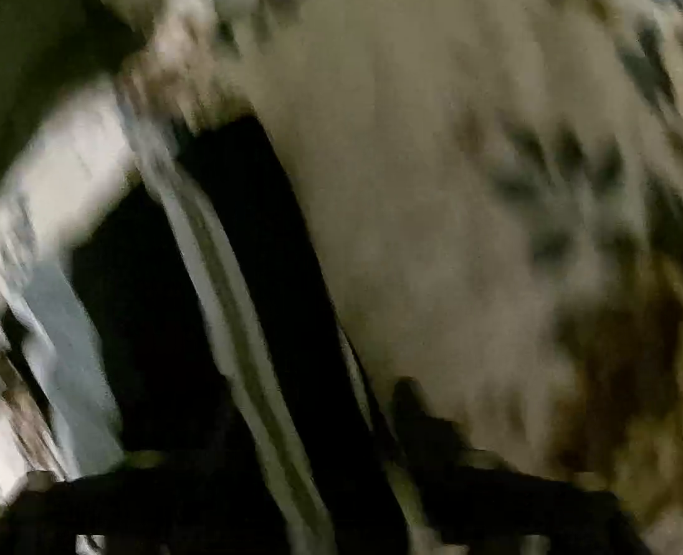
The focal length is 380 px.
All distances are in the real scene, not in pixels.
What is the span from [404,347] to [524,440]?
81 millimetres

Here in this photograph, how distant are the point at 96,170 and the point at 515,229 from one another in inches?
12.89

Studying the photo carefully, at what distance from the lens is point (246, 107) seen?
21.9 centimetres

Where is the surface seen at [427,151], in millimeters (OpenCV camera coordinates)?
(44, -63, 183)

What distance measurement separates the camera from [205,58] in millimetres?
230

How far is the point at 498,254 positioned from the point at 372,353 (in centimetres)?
8.1

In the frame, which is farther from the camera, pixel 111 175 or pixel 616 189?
pixel 111 175

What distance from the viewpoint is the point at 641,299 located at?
0.479 ft

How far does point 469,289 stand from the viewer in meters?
0.178

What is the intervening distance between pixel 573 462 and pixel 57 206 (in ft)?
1.546

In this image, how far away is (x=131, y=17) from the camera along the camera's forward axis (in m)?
0.260

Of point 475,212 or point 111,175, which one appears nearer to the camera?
point 475,212

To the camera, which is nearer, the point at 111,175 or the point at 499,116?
the point at 499,116

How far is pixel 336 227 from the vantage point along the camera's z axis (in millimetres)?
203

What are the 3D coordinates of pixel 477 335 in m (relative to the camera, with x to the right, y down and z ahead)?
(0.066, 0.027, 0.177)

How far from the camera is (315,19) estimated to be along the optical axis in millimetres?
196

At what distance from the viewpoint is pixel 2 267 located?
379mm

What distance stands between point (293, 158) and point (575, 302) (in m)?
0.166

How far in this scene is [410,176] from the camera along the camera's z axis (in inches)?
7.37

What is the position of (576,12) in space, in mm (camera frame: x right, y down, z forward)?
(134, -147, 145)

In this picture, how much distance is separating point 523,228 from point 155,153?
0.246m
